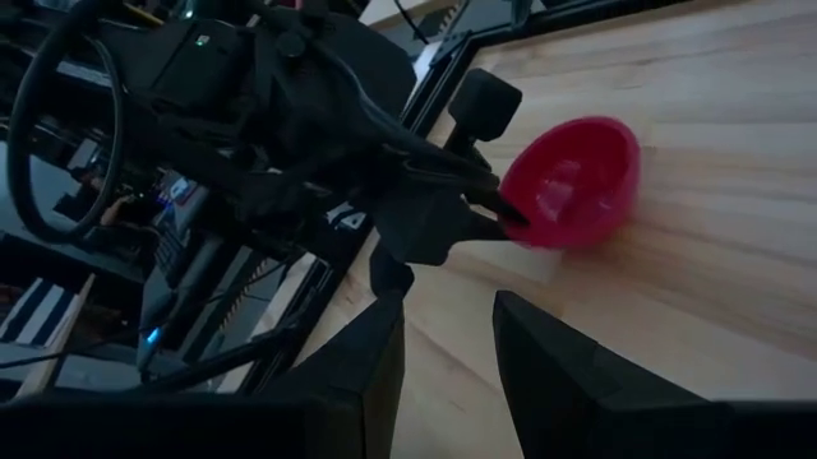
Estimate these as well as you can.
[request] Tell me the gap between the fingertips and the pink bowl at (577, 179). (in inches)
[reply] ~10.4 inches
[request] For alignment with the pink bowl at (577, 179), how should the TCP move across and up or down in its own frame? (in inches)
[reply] 4.8 inches right and 0.9 inches down
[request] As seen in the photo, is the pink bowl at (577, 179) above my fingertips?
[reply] yes
